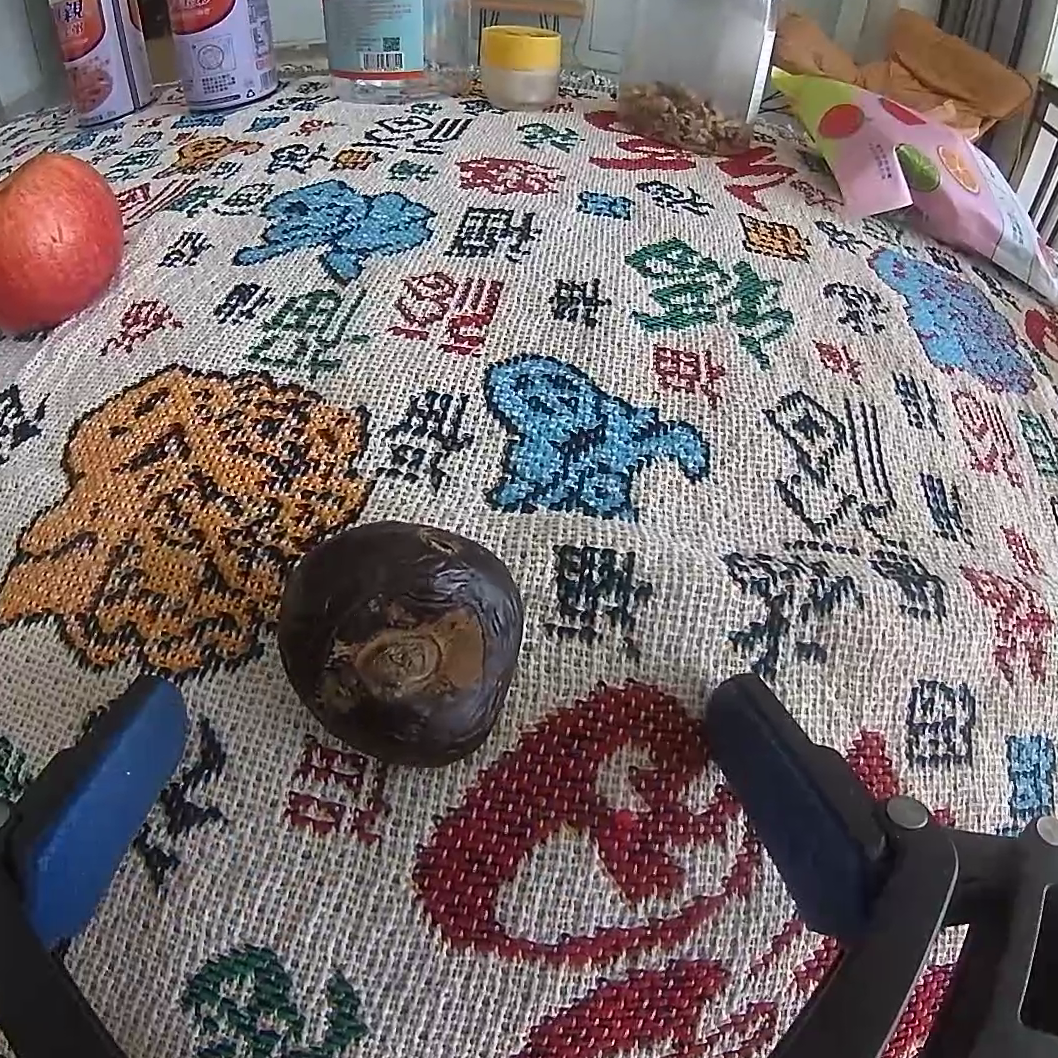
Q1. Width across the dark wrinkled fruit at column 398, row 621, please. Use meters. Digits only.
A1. 0.039

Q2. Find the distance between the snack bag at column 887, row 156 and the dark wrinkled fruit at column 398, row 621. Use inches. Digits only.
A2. 12.2

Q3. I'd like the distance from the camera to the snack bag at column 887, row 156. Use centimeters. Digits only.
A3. 20.5

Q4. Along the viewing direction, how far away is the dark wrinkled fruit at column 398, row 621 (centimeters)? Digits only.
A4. 9.3

